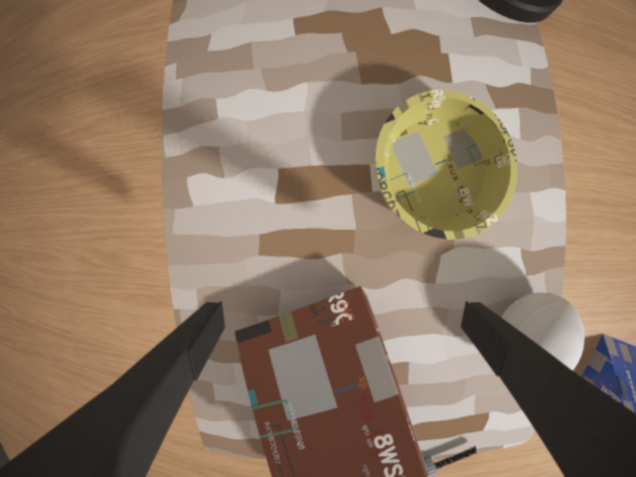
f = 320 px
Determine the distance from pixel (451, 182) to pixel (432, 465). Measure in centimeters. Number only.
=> 20
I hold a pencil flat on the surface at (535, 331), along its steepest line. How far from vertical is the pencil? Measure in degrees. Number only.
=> 40
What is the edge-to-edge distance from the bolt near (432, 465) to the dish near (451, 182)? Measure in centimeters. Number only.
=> 17
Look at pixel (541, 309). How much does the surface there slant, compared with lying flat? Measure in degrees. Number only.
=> 66
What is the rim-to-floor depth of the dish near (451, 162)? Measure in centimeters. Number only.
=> 3
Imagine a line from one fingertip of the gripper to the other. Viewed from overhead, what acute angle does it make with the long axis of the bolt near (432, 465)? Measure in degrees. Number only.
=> 25
